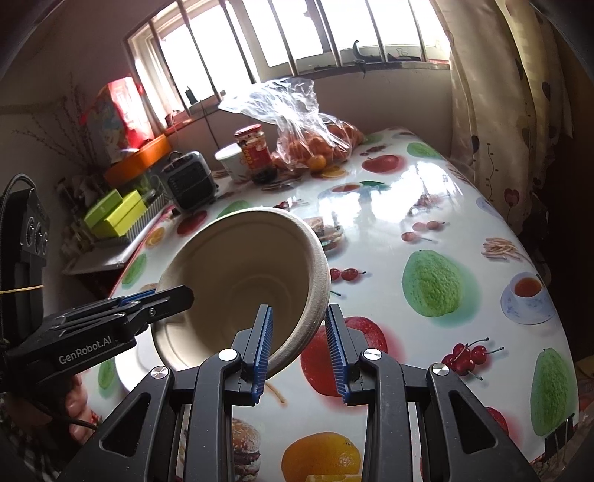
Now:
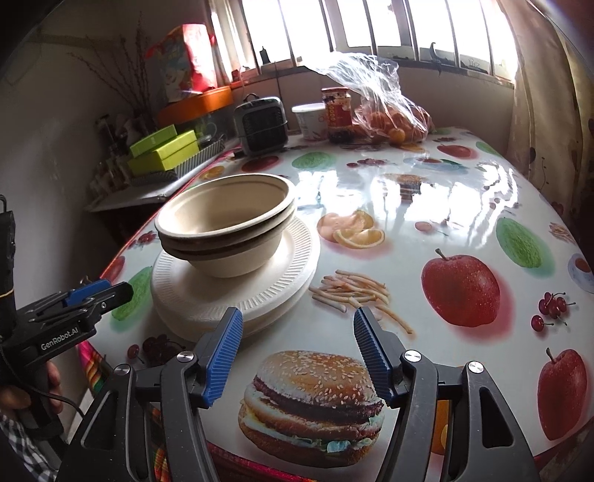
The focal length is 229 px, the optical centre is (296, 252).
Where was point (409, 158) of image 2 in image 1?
[325, 191]
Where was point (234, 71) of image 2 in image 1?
[167, 116]
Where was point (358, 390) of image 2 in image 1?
[243, 442]
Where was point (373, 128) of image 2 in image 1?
[292, 161]
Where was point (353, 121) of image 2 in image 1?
[274, 155]
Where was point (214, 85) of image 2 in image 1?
[150, 137]
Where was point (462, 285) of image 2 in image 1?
hidden
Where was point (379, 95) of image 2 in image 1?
[294, 121]
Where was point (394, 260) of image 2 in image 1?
hidden
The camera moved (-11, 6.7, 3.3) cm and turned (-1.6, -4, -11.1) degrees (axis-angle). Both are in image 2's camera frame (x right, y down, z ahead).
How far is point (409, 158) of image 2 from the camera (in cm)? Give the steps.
In image 1: (325, 191)
Lens distortion: too large to triangulate
Depth by eye: about 36.9 cm
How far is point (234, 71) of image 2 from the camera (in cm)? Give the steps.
In image 1: (167, 116)
Lens distortion: too large to triangulate
Depth by eye: about 67.7 cm
